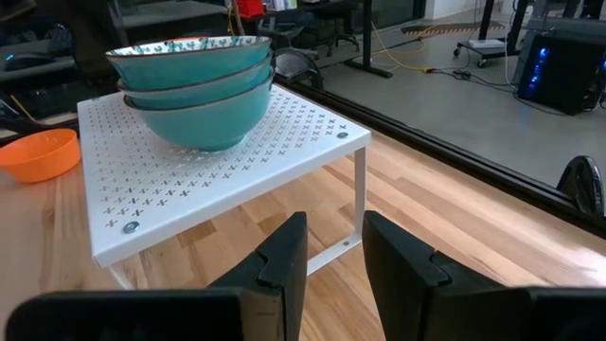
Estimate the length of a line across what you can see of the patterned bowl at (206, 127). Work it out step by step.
Physical size: about 9.1 cm
Opposite edges: (149, 127), (267, 106)
Size in the image = sqrt((267 - 149)^2 + (127 - 106)^2) = 120 px
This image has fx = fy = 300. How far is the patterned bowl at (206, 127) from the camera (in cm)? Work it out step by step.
Depth = focal length * physical size / size in the image = 300 * 9.1 / 120 = 22.8 cm
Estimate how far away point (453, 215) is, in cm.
36.2
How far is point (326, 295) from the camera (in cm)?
29.4
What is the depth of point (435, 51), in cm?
367.4
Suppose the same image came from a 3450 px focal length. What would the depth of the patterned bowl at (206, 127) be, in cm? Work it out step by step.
Depth = focal length * physical size / size in the image = 3450 * 9.1 / 120 = 261.6 cm
